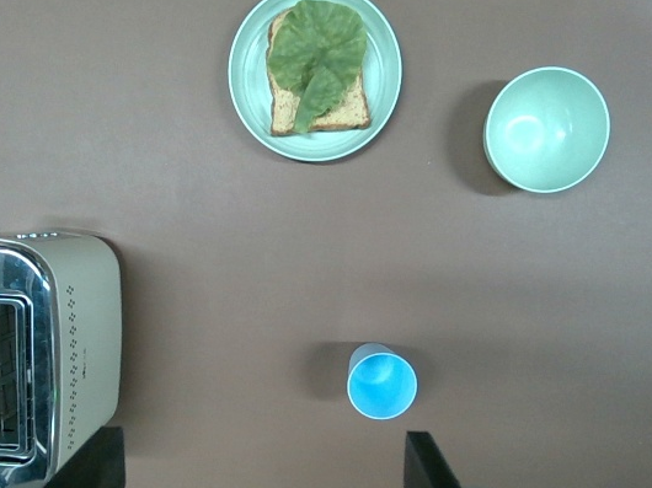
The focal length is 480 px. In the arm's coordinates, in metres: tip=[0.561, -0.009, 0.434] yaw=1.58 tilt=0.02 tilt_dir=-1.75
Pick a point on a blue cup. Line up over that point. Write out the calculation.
Blue cup: at (383, 381)
Spot straight below the gripper: (293, 296)
Error right in the image ≈ 0.110 m
Error up in the image ≈ -0.105 m
Image right, in the arm's axes = (cos(yaw), sin(yaw)) = (cos(1.58), sin(1.58)) = (-0.009, 1.000)
Image up, in the arm's axes = (-sin(yaw), cos(yaw)) = (-1.000, -0.009)
Move = error right × image right + error up × image up = 0.110 × (-0.009, 1.000) + (-0.105) × (-1.000, -0.009) = (0.104, 0.111) m
New position = tip + move = (0.561, -0.009) + (0.104, 0.111) = (0.665, 0.102) m
Length of the move = √(0.104² + 0.111²) = 0.152 m
Already lined up (within 0.02 m)? 0.152 ≥ 0.02, so no
